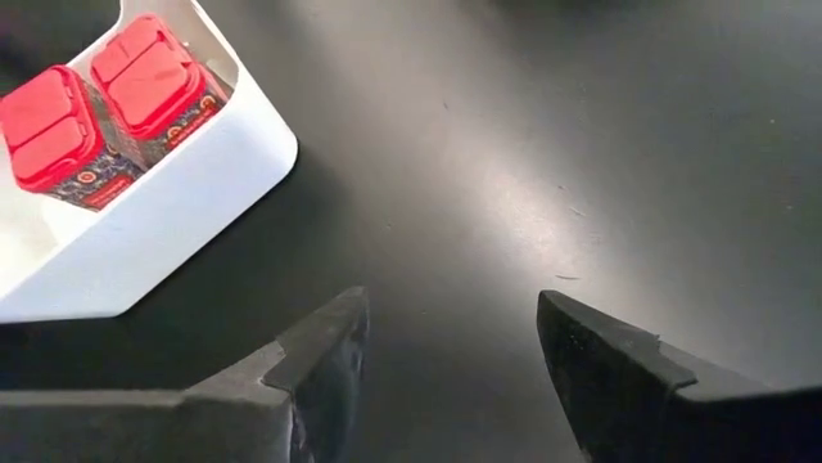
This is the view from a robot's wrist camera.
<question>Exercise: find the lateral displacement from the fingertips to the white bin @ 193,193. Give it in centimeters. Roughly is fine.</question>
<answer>Left 13cm.</answer>
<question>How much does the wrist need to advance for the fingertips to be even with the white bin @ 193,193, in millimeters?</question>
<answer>Around 123mm.</answer>
